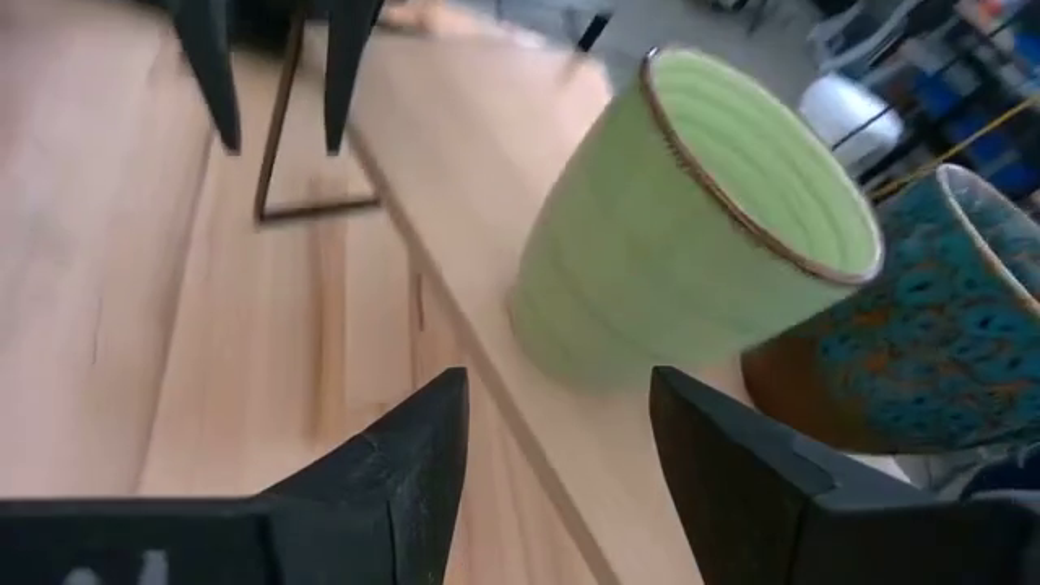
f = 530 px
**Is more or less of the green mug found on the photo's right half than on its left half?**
more

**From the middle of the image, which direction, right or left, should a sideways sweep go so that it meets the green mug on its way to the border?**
right

